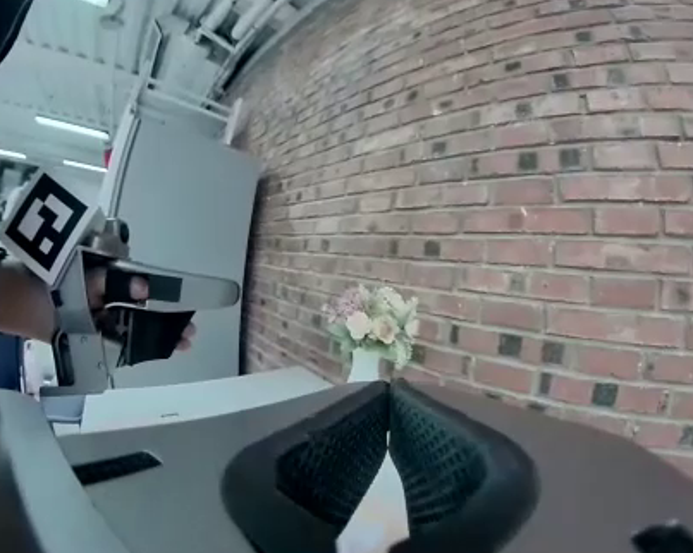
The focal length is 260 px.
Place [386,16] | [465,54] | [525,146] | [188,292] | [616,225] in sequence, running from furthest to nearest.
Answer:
[386,16], [465,54], [525,146], [616,225], [188,292]

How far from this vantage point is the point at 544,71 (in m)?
0.347

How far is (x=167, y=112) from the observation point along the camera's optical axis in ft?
4.299

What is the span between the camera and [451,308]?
508 millimetres

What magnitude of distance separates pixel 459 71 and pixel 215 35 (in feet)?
6.519

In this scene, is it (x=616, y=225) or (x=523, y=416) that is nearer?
(x=523, y=416)

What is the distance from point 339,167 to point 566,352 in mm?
778

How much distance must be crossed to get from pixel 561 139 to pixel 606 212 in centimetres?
16.5

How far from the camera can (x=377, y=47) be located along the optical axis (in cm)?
70.3

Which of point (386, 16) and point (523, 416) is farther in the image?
point (386, 16)

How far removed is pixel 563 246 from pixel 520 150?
214mm

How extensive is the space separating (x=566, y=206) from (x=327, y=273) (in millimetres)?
647

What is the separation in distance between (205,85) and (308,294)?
2.508 m

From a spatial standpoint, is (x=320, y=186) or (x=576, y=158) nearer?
(x=576, y=158)

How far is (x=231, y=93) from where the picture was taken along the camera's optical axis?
2.001 m

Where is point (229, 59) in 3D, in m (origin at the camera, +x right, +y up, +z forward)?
(-0.994, 1.674, 1.593)

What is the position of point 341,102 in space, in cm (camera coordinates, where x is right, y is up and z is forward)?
(-3.6, 62.7, 81.6)

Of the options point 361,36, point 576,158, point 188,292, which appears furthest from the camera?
point 361,36

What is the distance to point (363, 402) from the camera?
92 millimetres

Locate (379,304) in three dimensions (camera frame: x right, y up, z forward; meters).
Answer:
(0.056, -0.050, 0.442)

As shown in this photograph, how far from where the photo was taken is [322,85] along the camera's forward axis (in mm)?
918

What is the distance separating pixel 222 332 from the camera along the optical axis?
3.484ft

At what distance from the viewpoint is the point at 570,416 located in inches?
12.92
